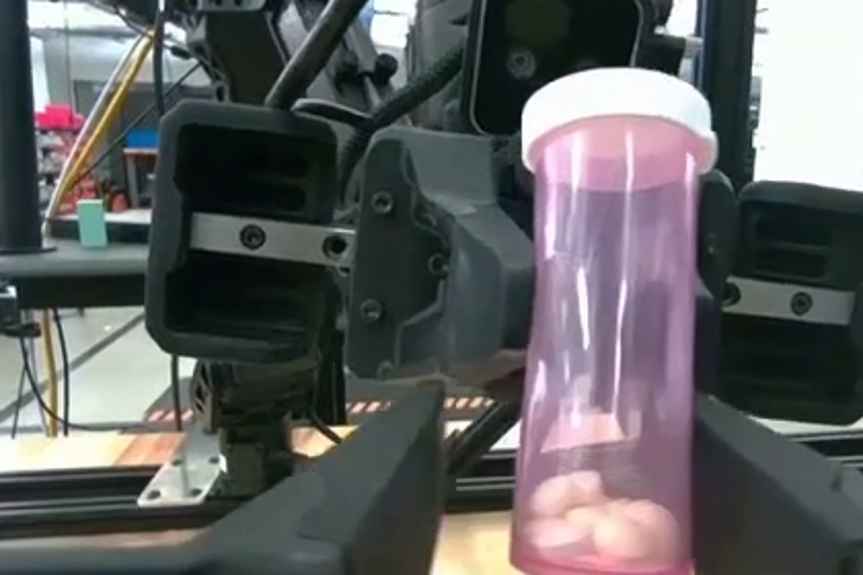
the pink bottle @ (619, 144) side-to-side offset from the jaws (millimeters; count right as positive): 7
left-right and up-down from the tool axis to the round white cap (millimeters; use signs: + is right and down): 6, -50
estimated depth of the round white cap (millimeters): 91
the pink bottle distance from lens (millimeters): 89
